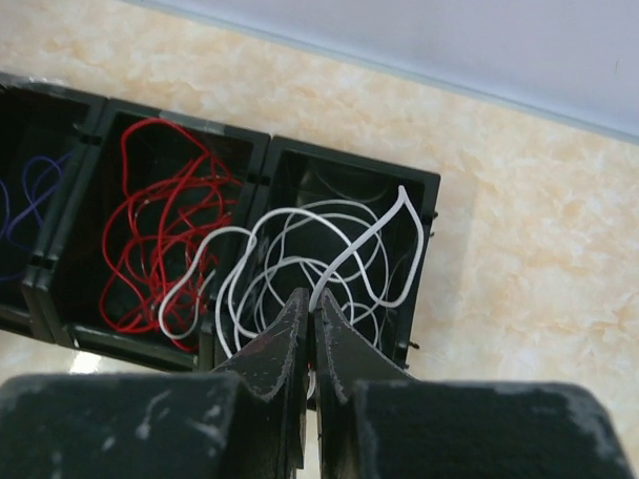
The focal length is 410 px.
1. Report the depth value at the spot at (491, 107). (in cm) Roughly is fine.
Roughly 38 cm.
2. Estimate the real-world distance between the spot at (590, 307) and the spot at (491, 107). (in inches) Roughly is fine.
About 8 in.
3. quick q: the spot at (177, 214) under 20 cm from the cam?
nope
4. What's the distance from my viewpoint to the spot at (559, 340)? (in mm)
It's 337 mm away.
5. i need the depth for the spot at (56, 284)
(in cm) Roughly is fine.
The spot at (56, 284) sits about 27 cm away.
